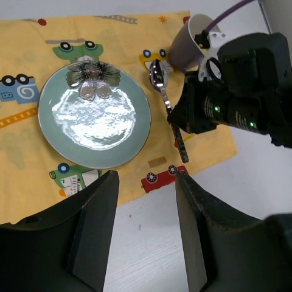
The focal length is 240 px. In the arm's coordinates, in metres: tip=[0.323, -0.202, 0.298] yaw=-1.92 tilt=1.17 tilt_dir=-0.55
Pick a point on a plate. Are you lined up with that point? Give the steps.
Plate: pixel (93, 115)
Where the gripper would land, going straight down: (81, 195)
Error right in the picture ≈ 0.012 m
Error up in the picture ≈ 0.140 m
Picture right, in the arm's axes = (cos(yaw), sin(yaw)) = (cos(-1.92), sin(-1.92)) = (-0.342, -0.940)
Picture up, in the arm's axes = (-sin(yaw), cos(yaw)) = (0.940, -0.342)
Move = error right · picture right + error up · picture up = 0.012 · (-0.342, -0.940) + 0.140 · (0.940, -0.342) = (0.127, -0.059) m
Goal = tip + move = (0.323, -0.202) + (0.127, -0.059) = (0.450, -0.261) m
Length of the move = √(0.127² + (-0.059)²) = 0.140 m
Lined up (within 0.02 m)? 0.140 ≥ 0.02, so no
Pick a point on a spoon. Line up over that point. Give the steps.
Spoon: pixel (161, 82)
Where the gripper would land, going straight down: (81, 195)
Error right in the picture ≈ 0.136 m
Error up in the picture ≈ 0.222 m
Picture right, in the arm's axes = (cos(yaw), sin(yaw)) = (cos(-1.92), sin(-1.92)) = (-0.342, -0.940)
Picture up, in the arm's axes = (-sin(yaw), cos(yaw)) = (0.940, -0.342)
Move = error right · picture right + error up · picture up = 0.136 · (-0.342, -0.940) + 0.222 · (0.940, -0.342) = (0.162, -0.204) m
Goal = tip + move = (0.323, -0.202) + (0.162, -0.204) = (0.485, -0.406) m
Length of the move = √(0.162² + (-0.204)²) = 0.260 m
Lined up to begin with (within 0.02 m)? 0.260 ≥ 0.02, so no
